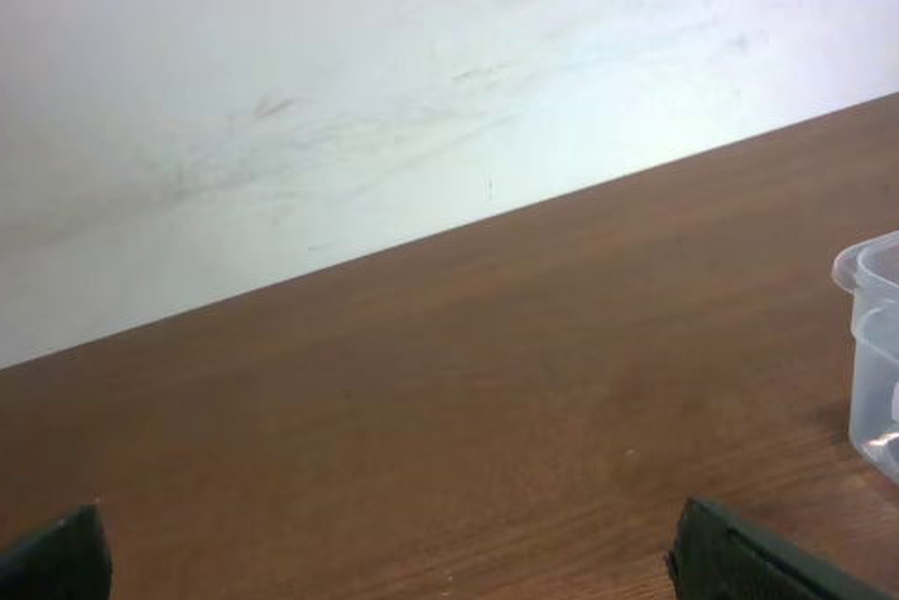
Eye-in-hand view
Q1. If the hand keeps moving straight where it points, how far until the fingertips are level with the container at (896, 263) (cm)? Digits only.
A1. 15.7

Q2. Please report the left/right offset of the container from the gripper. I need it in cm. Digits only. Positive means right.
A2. 20.9

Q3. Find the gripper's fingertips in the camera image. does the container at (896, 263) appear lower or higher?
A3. higher

